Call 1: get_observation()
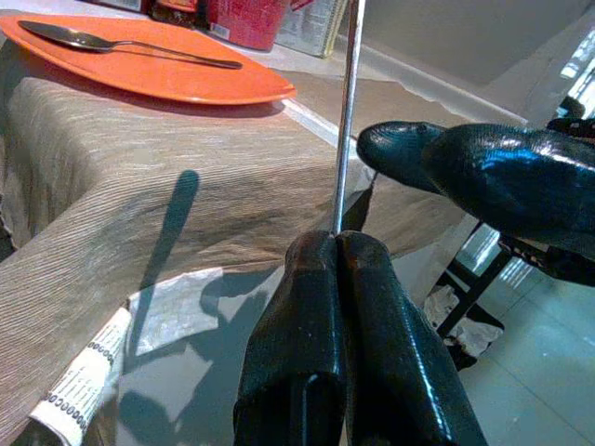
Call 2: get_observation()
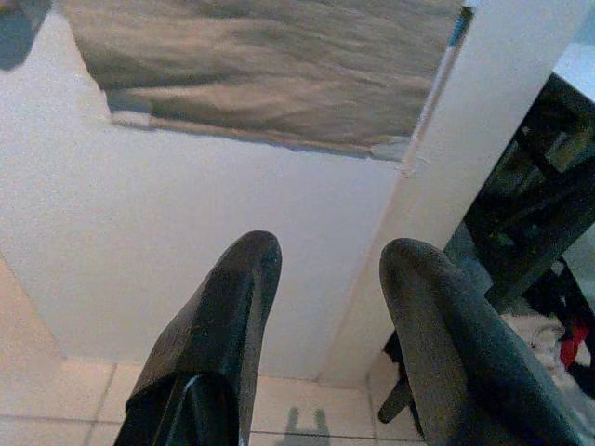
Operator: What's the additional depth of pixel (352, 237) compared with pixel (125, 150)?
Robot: 8.6 centimetres.
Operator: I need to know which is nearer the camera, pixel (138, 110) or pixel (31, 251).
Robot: Pixel (138, 110).
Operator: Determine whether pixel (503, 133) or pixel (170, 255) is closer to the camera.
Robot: Pixel (503, 133).
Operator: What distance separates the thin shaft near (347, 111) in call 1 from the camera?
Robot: 10.6 centimetres.
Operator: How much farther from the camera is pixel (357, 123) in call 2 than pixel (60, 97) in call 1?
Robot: 13.5 centimetres.
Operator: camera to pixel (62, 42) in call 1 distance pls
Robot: 29.2 centimetres.
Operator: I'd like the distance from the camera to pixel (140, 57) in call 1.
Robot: 33.7 centimetres.
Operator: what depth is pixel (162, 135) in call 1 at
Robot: 23.8 centimetres.
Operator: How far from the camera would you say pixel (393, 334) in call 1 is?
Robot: 6.1 centimetres.
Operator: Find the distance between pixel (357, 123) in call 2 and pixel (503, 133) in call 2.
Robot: 15.3 centimetres.
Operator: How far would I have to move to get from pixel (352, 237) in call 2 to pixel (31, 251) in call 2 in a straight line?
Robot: 47.2 centimetres.
